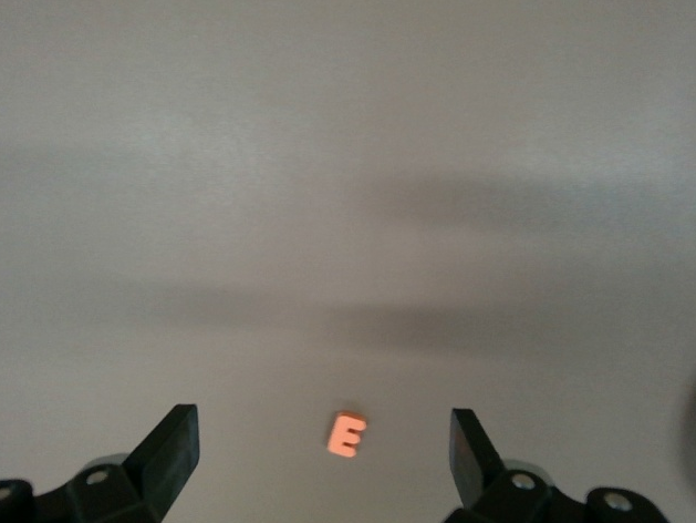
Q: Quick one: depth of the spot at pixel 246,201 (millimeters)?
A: 288 millimeters
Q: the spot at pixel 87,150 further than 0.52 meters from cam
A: nope
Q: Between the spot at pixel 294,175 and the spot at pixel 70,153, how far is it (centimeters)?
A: 15.0 centimeters
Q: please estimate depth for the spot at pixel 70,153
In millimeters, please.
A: 284 millimeters
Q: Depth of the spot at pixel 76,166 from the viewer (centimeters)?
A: 28.6 centimeters
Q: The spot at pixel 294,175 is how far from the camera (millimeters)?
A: 284 millimeters
